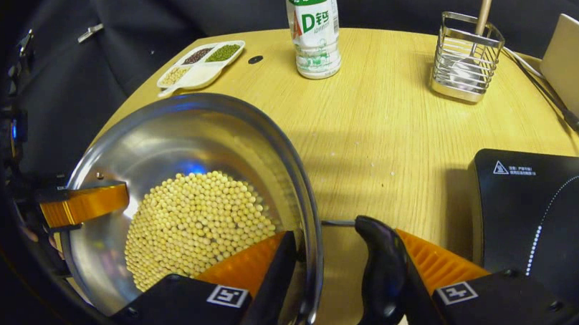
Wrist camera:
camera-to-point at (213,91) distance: 35 cm
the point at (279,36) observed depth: 43 cm
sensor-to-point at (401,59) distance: 30 cm
